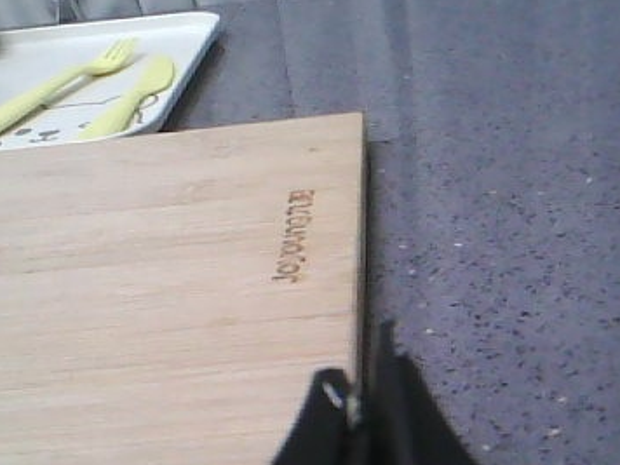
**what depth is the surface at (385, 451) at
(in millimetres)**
That's 90 mm.

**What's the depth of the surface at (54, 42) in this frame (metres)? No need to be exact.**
0.68 m, roughly.

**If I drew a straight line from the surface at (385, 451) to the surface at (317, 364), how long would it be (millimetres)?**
152 mm

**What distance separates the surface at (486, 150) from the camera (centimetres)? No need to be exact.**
Around 39 cm.

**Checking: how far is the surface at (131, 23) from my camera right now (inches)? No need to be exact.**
26 in from the camera.

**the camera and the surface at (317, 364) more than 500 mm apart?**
No

